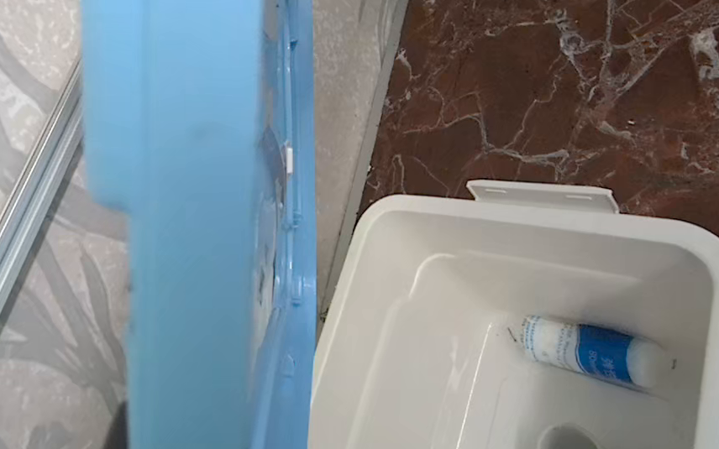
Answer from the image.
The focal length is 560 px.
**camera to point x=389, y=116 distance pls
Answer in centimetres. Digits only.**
78.1

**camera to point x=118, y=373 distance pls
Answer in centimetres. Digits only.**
53.7

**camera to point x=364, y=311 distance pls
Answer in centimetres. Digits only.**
51.6

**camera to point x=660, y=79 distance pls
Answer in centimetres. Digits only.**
60.4

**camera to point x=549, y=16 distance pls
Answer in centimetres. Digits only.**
69.9

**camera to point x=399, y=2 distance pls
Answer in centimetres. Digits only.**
87.6

